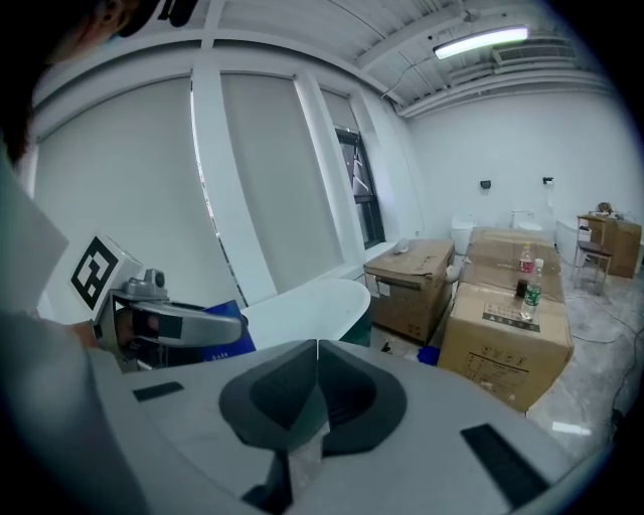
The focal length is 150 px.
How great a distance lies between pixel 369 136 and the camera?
1.55 m

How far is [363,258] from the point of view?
1399mm

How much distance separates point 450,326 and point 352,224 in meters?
1.03

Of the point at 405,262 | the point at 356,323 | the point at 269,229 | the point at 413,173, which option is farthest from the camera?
the point at 413,173

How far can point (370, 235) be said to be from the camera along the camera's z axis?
206.5 centimetres

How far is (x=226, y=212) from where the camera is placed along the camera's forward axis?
2.518 feet

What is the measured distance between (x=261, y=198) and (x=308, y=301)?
0.81m

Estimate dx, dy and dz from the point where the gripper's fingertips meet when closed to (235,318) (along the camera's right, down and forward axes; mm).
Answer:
(-75, 1, 26)

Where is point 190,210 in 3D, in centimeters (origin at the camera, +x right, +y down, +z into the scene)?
(-81.8, -32.8, 76.4)

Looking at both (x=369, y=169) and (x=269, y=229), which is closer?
(x=269, y=229)

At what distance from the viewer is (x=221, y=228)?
76.2 centimetres

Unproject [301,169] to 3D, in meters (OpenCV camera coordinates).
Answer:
(-0.162, -0.792, 1.174)

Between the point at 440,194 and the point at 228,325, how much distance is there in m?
3.30

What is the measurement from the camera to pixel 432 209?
7.867 ft

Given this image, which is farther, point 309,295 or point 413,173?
point 413,173

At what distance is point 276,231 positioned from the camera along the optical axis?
111.2 cm

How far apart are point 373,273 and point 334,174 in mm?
903

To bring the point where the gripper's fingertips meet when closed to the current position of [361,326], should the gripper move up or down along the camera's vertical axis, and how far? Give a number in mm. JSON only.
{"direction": "down", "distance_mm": 211}

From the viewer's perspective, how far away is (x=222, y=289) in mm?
923

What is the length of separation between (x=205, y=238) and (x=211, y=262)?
15.5cm

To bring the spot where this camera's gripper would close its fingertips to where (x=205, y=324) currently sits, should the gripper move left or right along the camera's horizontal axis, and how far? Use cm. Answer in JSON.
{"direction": "left", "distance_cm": 9.0}

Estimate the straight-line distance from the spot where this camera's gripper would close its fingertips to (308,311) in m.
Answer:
0.95

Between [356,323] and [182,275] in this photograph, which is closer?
[356,323]

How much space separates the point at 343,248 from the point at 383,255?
0.45 metres

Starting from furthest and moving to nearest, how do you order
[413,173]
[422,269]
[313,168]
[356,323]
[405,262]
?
[413,173]
[313,168]
[405,262]
[422,269]
[356,323]

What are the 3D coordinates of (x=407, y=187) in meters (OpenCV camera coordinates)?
(1.235, -1.073, 1.882)

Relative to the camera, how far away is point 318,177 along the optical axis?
1.28 m
